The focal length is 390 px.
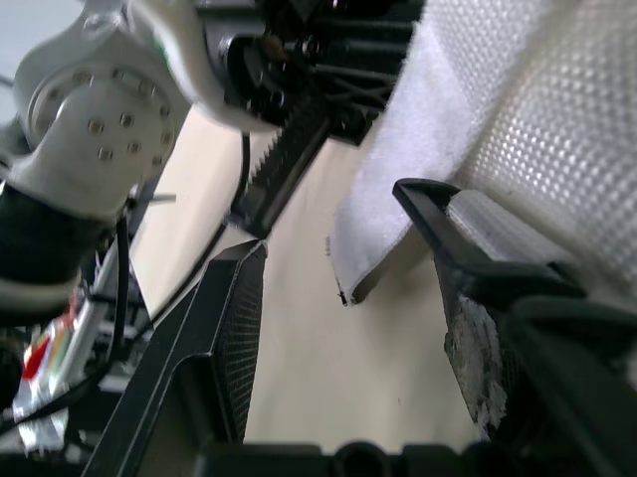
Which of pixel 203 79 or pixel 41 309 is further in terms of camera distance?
pixel 41 309

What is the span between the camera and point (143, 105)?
0.14m

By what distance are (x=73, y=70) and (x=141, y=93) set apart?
0.87 inches

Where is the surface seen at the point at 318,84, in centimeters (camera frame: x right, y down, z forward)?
(0.0, -5.0, 12.6)

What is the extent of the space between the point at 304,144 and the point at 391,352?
7.2 cm

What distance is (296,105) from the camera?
5.00 inches

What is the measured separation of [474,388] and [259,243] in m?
0.06

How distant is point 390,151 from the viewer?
0.352ft

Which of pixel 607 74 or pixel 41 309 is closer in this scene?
pixel 607 74

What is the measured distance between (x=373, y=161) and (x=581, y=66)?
0.06 m

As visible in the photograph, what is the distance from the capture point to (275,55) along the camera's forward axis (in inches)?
4.80

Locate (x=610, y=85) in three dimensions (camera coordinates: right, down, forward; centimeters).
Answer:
(5.1, -2.7, 6.7)

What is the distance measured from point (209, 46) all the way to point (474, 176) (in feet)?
0.30

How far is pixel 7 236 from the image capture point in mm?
153

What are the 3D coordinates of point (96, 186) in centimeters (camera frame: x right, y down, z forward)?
(-8.8, -2.1, 15.1)

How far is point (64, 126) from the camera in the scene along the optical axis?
5.34 inches

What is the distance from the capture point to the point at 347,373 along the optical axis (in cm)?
13.7

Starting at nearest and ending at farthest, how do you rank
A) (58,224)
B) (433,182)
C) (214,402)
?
(214,402)
(433,182)
(58,224)

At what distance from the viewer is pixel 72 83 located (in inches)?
5.20

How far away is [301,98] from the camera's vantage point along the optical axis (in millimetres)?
127

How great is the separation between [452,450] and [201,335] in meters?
0.04

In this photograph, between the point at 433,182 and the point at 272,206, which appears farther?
the point at 272,206

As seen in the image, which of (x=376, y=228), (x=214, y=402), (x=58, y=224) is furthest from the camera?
(x=58, y=224)
